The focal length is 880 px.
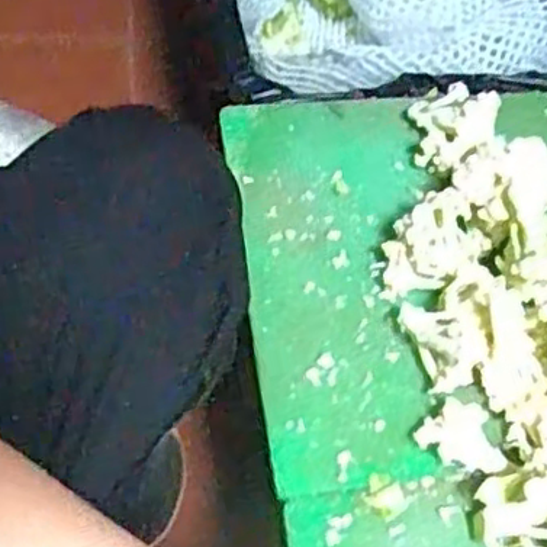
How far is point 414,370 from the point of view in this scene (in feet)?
2.145

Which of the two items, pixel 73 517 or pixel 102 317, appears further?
pixel 102 317

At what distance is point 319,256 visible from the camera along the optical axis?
705mm

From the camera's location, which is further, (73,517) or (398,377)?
(398,377)

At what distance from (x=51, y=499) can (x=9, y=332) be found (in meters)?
0.099

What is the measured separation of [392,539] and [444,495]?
4.9 centimetres

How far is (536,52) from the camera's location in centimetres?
91.6

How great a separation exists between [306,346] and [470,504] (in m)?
0.160

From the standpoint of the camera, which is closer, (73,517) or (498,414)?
(73,517)

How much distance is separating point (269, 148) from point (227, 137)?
3.9 cm

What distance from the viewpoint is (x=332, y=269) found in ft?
2.290

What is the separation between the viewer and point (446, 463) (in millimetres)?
607

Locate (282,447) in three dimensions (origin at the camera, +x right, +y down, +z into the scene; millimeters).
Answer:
(6, 119, 614)

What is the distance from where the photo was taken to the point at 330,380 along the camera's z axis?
64.5cm

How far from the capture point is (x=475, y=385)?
0.642 metres

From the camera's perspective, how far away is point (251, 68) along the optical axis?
858mm

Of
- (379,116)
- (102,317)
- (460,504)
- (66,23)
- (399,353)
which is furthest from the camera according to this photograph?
(66,23)

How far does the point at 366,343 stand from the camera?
2.181 ft

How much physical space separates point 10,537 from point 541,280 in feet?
1.352

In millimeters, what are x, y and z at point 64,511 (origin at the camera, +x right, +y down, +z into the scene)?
(-100, 114, 431)

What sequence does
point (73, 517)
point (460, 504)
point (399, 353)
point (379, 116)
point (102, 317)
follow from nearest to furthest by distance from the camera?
point (73, 517) → point (102, 317) → point (460, 504) → point (399, 353) → point (379, 116)

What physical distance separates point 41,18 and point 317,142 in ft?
1.898

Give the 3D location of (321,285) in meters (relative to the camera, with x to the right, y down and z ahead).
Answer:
(0.038, 0.009, 0.691)
